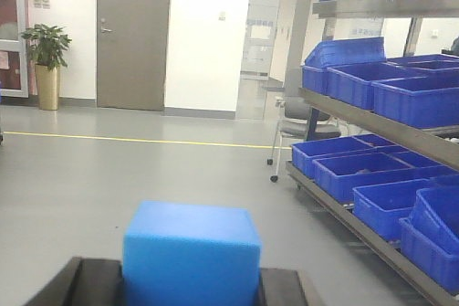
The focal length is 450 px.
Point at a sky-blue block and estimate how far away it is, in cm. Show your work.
Pixel: (192, 256)
Opposite edges: (124, 278), (255, 288)
Span in the image = sqrt((255 - 124)**2 + (288 - 278)**2) = 131 px
Real span ~ 3.1 cm
Distance = focal length * real span / span in the image = 450 * 3.1 / 131 = 10.6 cm
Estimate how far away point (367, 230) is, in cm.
221.2
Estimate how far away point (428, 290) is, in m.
1.785
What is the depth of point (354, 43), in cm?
271.3
